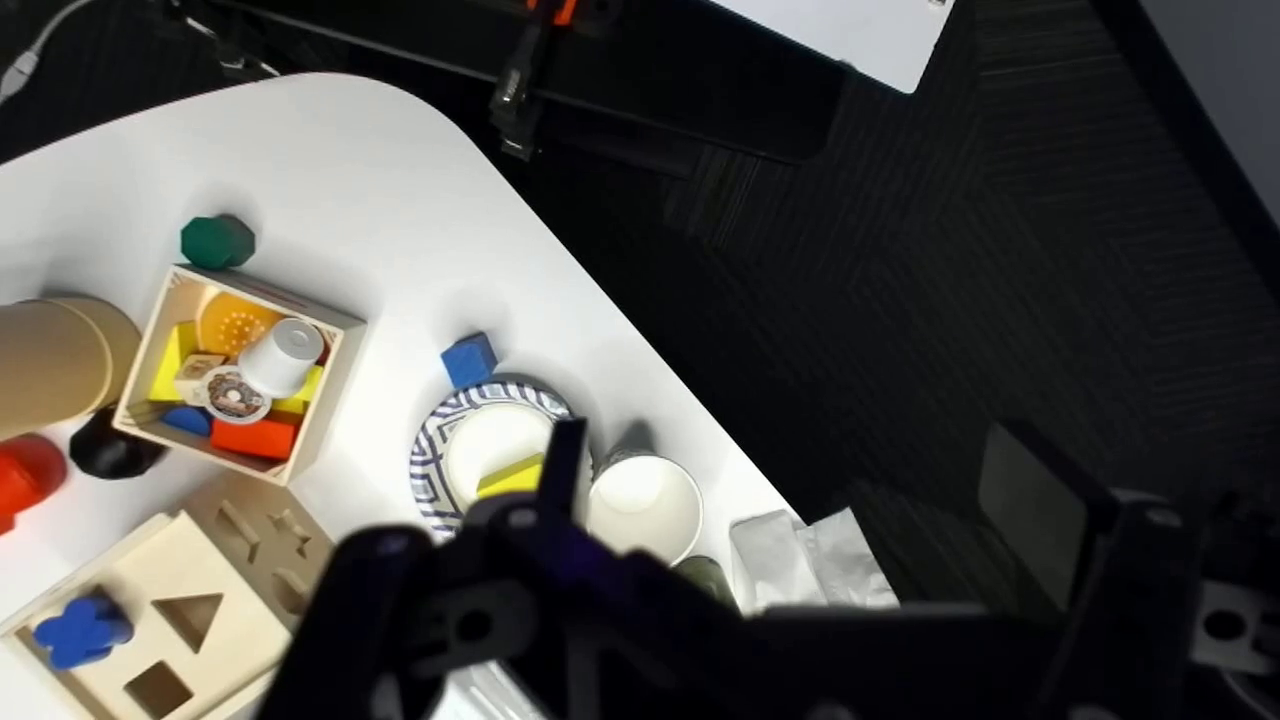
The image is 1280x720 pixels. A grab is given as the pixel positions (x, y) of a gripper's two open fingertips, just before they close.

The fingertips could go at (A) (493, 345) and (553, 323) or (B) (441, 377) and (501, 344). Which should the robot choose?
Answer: B

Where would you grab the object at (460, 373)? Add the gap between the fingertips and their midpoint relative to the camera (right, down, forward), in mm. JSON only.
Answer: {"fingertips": [[440, 371], [500, 347]], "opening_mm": 52, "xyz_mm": [-142, -3, 599]}

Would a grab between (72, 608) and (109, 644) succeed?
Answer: No

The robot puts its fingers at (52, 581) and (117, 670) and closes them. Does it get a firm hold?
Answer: Yes

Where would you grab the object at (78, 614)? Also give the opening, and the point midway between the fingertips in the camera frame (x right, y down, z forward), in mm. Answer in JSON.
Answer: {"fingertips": [[53, 592], [127, 659]], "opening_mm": 65, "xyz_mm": [-372, 178, 494]}

